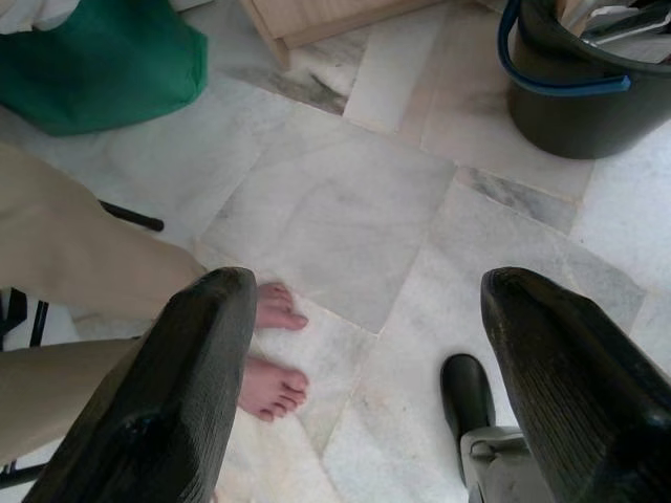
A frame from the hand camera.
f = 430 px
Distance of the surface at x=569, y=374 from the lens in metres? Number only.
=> 0.07
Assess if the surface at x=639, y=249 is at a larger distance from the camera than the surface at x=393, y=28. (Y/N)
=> N
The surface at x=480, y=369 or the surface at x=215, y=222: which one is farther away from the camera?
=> surface at x=215, y=222
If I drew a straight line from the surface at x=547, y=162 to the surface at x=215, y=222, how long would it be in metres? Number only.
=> 0.60
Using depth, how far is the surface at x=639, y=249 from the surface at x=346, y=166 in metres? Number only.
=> 0.48
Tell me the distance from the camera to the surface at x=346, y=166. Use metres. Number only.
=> 0.77
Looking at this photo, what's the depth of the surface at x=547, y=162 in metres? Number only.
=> 0.69
